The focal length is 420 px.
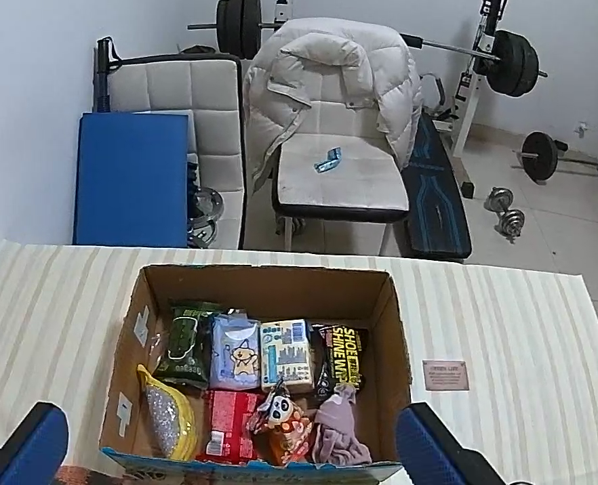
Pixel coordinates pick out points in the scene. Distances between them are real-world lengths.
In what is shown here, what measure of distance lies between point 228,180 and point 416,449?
3.862 ft

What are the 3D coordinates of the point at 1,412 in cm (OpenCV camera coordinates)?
(-42.9, 24.5, 45.0)

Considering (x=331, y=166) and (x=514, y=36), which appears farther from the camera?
(x=514, y=36)

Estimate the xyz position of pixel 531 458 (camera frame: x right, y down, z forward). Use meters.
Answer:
(0.365, 0.303, 0.487)

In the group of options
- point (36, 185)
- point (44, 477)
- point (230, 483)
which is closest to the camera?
point (44, 477)

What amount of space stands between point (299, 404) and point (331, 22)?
1.24 meters

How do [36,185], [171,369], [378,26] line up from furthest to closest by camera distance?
[378,26], [36,185], [171,369]

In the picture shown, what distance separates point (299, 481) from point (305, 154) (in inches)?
44.32

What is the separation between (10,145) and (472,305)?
914 mm

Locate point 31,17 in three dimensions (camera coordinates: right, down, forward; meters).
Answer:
(-0.530, -0.498, 0.643)

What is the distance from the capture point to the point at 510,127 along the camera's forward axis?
7.730 ft

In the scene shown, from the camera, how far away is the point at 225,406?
47.9cm

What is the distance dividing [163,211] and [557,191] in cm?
229.5

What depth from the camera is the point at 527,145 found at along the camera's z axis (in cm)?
221.5

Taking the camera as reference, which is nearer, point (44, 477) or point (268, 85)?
point (44, 477)

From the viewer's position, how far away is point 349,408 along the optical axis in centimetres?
48.6

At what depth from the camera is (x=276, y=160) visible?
4.607 feet

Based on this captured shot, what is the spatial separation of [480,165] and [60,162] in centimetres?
213.2

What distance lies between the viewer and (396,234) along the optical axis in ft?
5.79

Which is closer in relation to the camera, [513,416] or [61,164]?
[513,416]

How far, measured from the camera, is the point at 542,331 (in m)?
0.64

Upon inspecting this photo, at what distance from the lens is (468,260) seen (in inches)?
67.90

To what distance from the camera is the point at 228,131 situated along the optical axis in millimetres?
1135
